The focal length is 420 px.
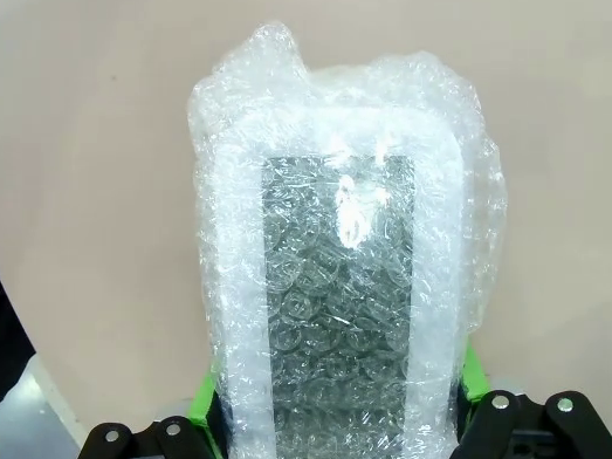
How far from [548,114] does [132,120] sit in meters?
0.279

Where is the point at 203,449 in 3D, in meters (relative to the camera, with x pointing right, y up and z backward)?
(-0.025, -0.052, -0.090)

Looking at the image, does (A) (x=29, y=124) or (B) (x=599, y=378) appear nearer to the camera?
(A) (x=29, y=124)

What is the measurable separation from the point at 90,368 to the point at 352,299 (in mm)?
287

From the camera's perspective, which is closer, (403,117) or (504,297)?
(403,117)

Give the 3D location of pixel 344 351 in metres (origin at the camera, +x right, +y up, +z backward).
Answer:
(0.010, -0.033, -0.110)

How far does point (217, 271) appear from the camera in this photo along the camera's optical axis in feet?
0.358

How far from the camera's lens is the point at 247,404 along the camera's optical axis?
112mm

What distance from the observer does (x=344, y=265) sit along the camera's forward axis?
4.20 inches

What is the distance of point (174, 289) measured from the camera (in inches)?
11.15

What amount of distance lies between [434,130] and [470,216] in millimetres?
25

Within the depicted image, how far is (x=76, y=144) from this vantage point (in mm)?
266

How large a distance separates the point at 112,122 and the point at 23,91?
0.292ft

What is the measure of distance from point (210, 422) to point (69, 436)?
1.849 m

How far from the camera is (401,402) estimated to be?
0.111 m

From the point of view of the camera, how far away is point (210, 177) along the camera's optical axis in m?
0.106

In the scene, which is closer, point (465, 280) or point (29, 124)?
point (465, 280)

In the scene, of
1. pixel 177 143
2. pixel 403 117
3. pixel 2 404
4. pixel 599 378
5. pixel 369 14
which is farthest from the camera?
pixel 2 404

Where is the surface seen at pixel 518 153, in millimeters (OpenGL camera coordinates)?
(140, 50, -252)

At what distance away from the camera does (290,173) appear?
0.104 metres

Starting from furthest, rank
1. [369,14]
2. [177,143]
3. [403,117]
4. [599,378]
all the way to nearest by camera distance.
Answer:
[599,378], [177,143], [369,14], [403,117]

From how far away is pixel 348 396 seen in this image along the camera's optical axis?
0.111 m

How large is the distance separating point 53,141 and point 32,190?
0.043 meters
